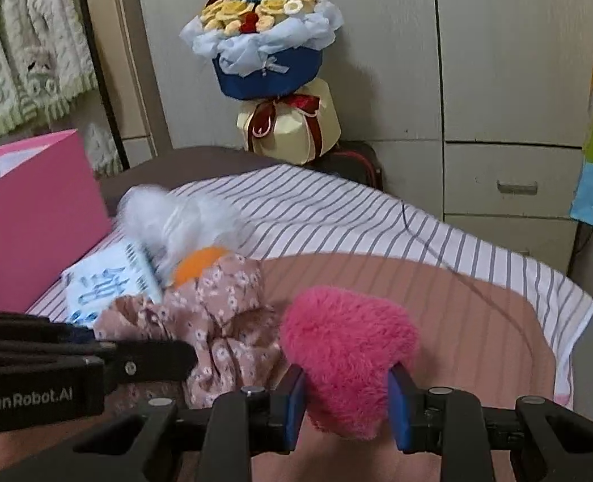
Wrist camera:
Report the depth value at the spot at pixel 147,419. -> Approx. 80 mm
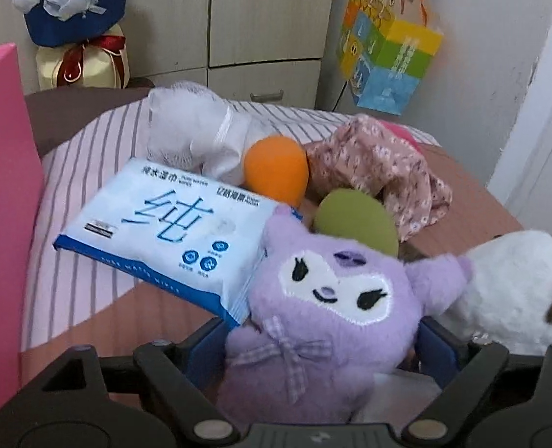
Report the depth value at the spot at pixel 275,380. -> Approx. 121 mm
